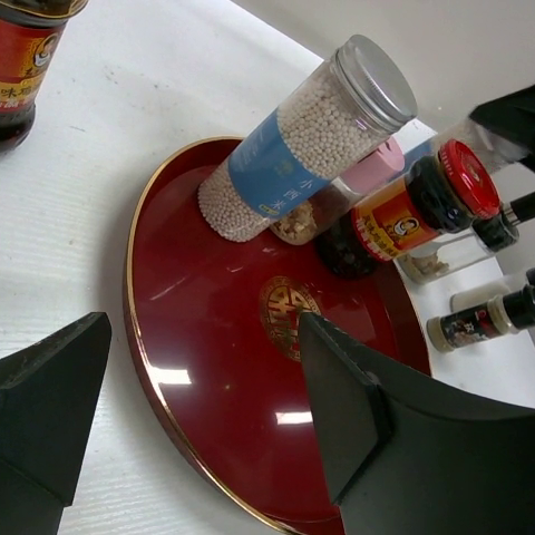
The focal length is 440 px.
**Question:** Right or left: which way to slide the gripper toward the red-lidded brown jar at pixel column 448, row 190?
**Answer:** Right.

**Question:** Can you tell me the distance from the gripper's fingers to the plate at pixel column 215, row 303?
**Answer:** 0.151 m.

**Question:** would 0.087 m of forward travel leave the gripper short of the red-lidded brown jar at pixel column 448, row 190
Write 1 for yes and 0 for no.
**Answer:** 1

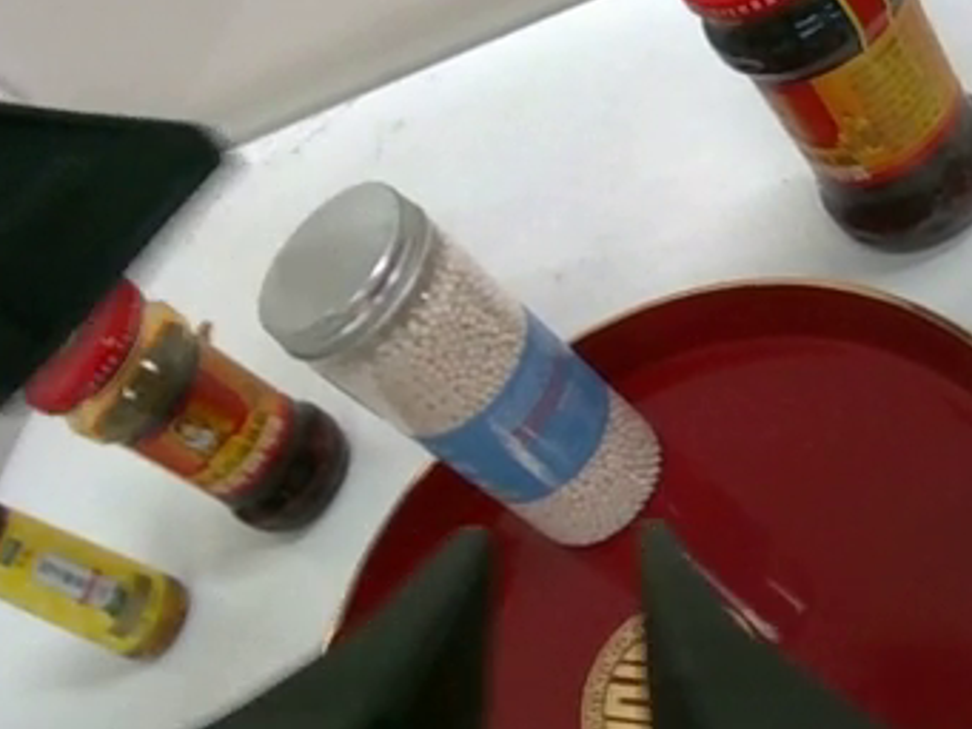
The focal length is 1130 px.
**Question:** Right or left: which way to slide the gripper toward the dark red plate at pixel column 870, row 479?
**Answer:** Right.

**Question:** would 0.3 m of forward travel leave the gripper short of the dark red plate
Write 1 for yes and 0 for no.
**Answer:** 0

